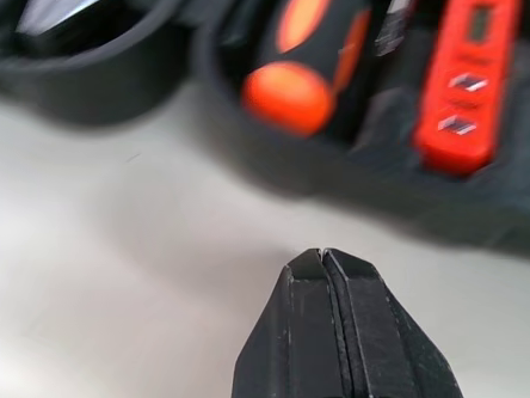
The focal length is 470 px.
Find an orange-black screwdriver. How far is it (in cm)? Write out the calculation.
Location: (315, 34)
Endpoints: (273, 19), (360, 55)
Size in the image = √((360 − 273)² + (55 − 19)²) = 94 px
Real size ≈ 2.4 cm
Distance = focal length × real size / size in the image = 470 × 2.4 / 94 = 12.0 cm
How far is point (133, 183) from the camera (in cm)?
12.1
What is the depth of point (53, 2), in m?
0.118
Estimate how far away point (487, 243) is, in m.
0.111
